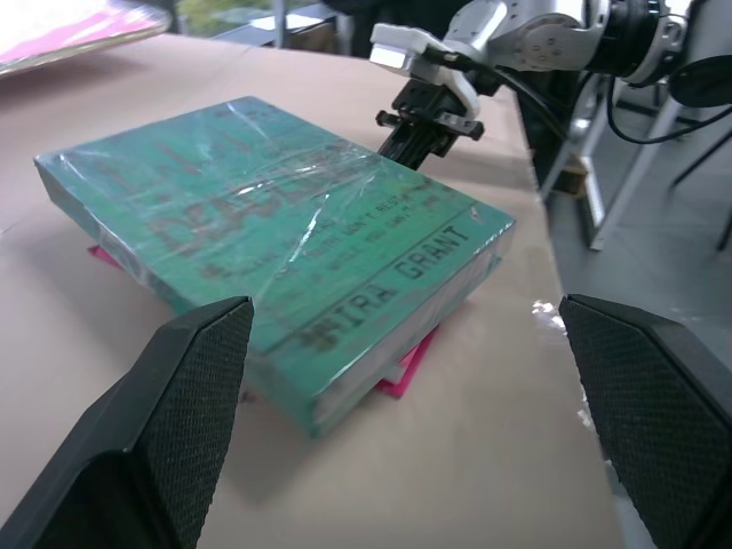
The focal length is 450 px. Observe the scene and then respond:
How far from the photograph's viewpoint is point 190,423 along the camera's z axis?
0.068m

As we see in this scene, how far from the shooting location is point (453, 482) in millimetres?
197

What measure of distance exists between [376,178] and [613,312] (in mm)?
205

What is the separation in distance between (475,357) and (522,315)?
1.98 inches

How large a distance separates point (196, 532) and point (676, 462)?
7.3 centimetres

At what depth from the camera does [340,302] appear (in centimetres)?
19.5

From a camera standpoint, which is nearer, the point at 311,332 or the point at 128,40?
the point at 311,332

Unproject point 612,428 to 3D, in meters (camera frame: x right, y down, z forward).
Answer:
(0.045, 0.028, 0.082)

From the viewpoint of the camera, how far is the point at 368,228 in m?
0.236

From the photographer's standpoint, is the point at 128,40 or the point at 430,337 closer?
the point at 430,337

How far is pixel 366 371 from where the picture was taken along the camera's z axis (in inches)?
7.35

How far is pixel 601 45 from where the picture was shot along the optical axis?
0.335 meters

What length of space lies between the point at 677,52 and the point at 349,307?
1.088 ft

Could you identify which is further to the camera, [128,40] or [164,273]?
[128,40]

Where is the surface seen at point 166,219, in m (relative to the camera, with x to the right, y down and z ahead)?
(-0.101, -0.029, 0.227)

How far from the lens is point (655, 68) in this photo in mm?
344

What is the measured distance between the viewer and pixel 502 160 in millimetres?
436

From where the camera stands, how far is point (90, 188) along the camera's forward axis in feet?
0.788

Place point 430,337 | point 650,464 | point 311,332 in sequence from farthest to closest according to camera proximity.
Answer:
point 430,337
point 311,332
point 650,464

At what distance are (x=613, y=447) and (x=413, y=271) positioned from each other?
0.459 ft

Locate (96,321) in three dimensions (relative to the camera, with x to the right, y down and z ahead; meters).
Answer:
(-0.149, 0.025, 0.247)

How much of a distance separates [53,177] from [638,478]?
293 mm

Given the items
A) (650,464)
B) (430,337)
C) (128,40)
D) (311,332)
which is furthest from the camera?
(128,40)
